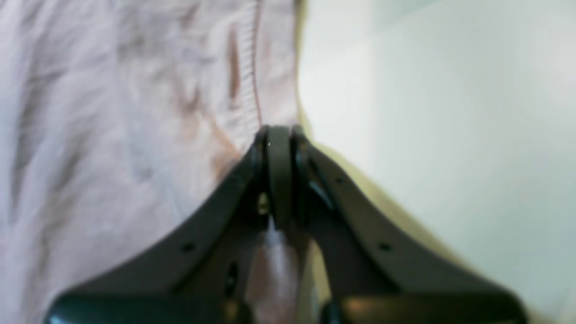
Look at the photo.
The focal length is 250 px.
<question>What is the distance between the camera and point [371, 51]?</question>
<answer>11.7 centimeters</answer>
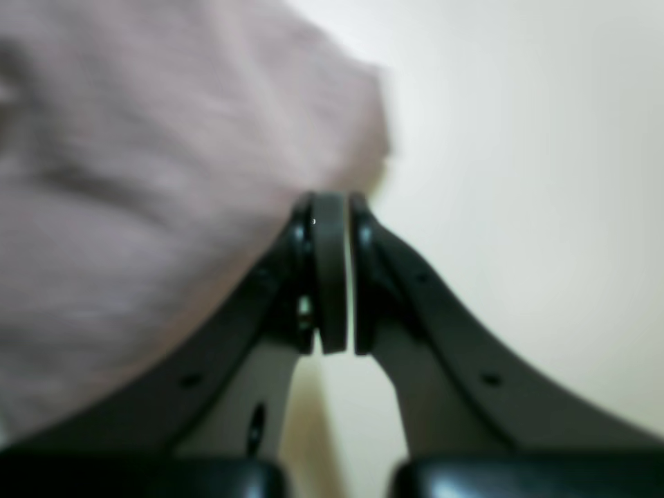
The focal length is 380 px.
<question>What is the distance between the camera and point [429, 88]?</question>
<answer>21.4 centimeters</answer>
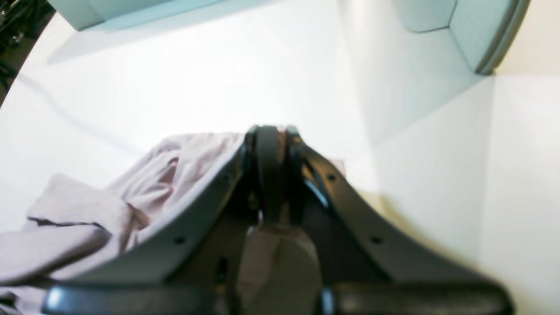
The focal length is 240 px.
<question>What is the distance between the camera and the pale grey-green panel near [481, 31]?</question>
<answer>29.3 centimeters</answer>
